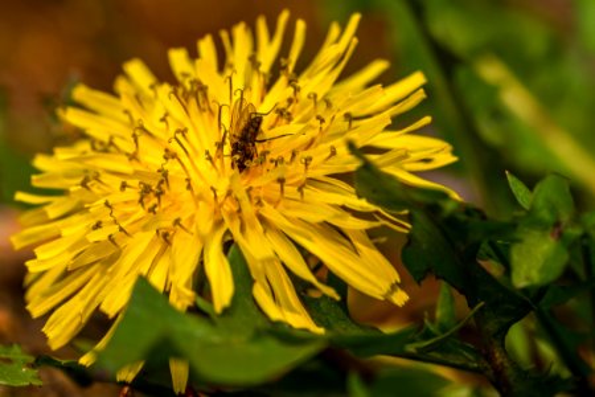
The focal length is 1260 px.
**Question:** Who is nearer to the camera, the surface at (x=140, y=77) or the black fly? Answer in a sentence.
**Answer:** Weighing the surface at (x=140, y=77) against the black fly for camera distance, the nearer is the black fly.

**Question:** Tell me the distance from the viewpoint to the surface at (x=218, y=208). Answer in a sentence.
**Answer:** The estimated depth of the surface at (x=218, y=208) from the camera is 10.7 cm.

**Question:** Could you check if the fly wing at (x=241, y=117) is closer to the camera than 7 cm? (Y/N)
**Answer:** N

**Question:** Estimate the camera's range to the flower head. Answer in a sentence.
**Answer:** In camera coordinates, the flower head has a depth of 10.9 cm.

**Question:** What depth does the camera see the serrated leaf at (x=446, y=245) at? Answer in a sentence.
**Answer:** The serrated leaf at (x=446, y=245) has a depth from the camera of 10.2 cm.

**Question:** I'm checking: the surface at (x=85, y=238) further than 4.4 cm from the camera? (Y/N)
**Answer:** Y

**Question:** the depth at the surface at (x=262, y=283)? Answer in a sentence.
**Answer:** The distance between the lens and the surface at (x=262, y=283) is 10.1 cm.

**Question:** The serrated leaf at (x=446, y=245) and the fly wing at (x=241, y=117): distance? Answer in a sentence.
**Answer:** The serrated leaf at (x=446, y=245) and the fly wing at (x=241, y=117) sit about 2.2 cm from each other.

